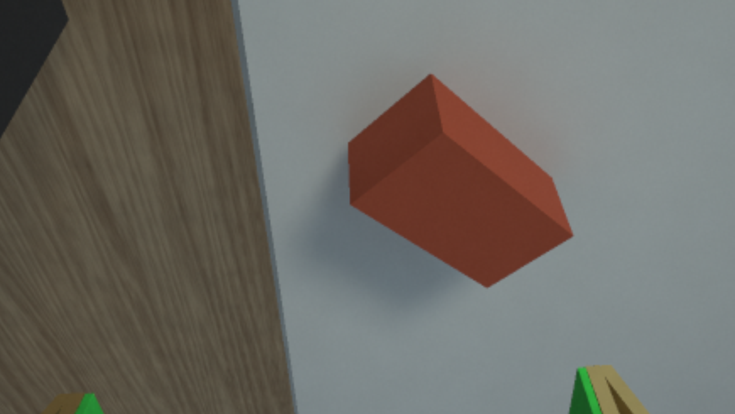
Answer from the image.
So how far is point 255,227 from the block at 455,186 in cm? Tell me briefly.
About 103.4cm.
So how far is point 205,397 from point 146,154 in cm? Tell me briefly.
About 83.3cm.
So how far is point 661,183 from point 680,120 in cm? Tell me briefly.
About 2.7cm.
So how far is point 710,276 from point 534,53 in cm? Tell me briefly.
About 14.0cm.
Tell me how far into the scene the block at 455,186 sits, measured from the camera. Give it in cm. Tell me briefly.
Approximately 15.7cm.
Distance from camera: which is greater, point 534,53 or point 661,183? Tell me briefly.
Point 661,183, I'd say.
Which lies at the greater depth: point 710,276 or point 205,397? Tell me briefly.
Point 205,397.
What's the distance to point 146,154 from the camera position in cm? Tell me briefly.
Looks like 102.6cm.
